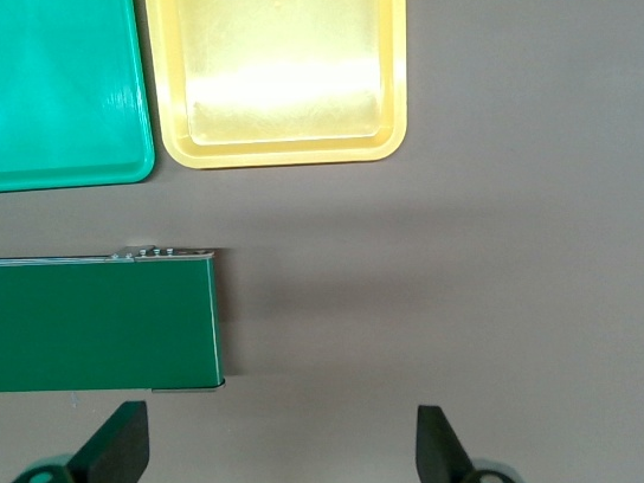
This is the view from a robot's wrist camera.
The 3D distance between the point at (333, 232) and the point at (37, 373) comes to thirty-seven centimetres.
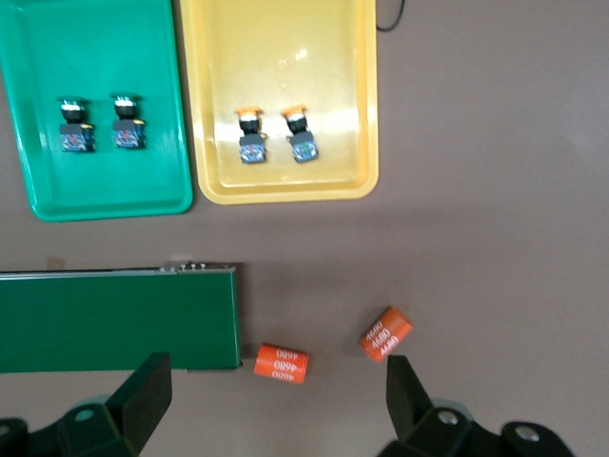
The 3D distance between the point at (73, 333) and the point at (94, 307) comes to five centimetres.
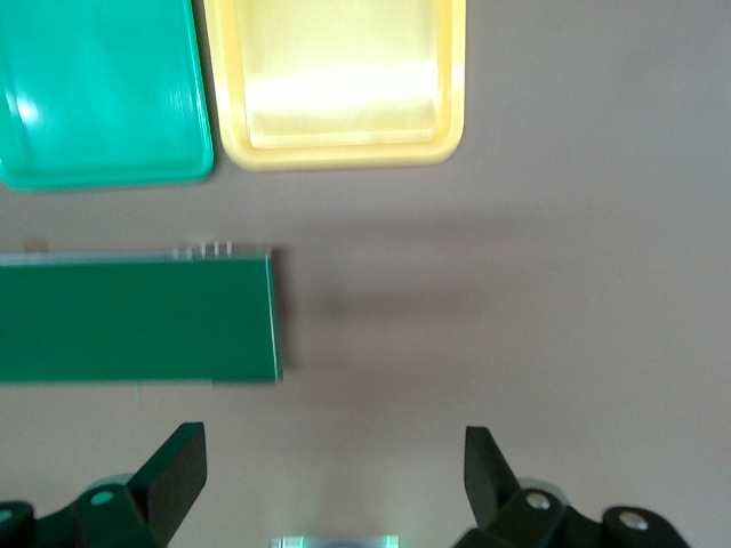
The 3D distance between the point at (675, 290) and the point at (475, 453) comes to fifty-five centimetres.
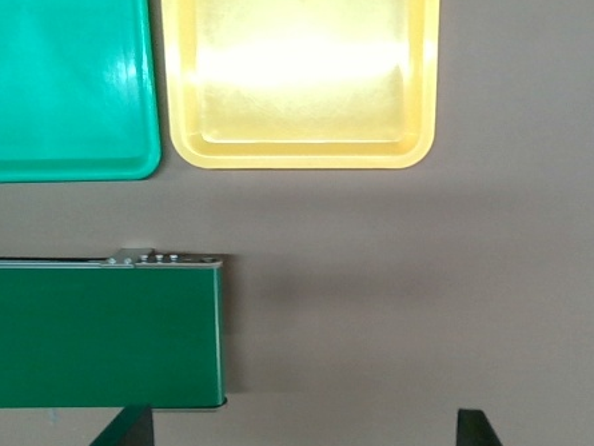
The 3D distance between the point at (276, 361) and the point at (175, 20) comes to thirty-eight centimetres.
